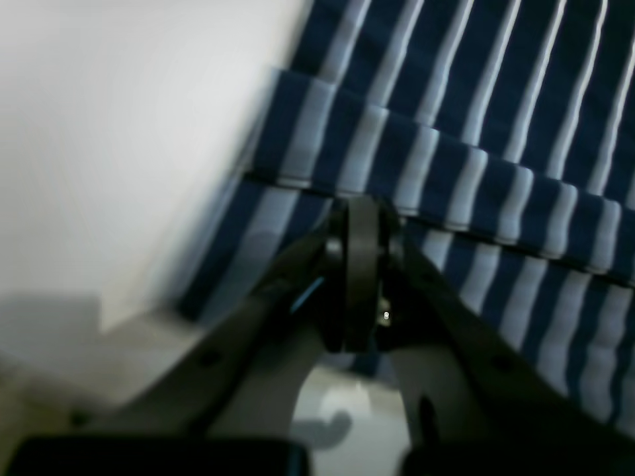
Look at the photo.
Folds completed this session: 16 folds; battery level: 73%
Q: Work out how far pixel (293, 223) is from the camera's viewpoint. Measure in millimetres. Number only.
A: 166
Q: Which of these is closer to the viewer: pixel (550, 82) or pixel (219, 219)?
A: pixel (219, 219)
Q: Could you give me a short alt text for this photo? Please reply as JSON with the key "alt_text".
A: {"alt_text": "A black gripper over a folded navy cloth with white stripes on a pale surface"}
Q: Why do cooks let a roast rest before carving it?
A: Resting helps the meat hold on to more of its juices when it's cut.
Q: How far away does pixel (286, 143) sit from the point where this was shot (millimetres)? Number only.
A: 165
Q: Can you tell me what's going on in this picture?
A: A black gripper reaches over a dark blue cloth with white stripes, which lies folded on a pale surface.
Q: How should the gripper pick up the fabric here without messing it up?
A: Pinch the layers gently together at an edge and lift slowly so the fold stays in place.
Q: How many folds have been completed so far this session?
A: 16 folds have been completed this session.
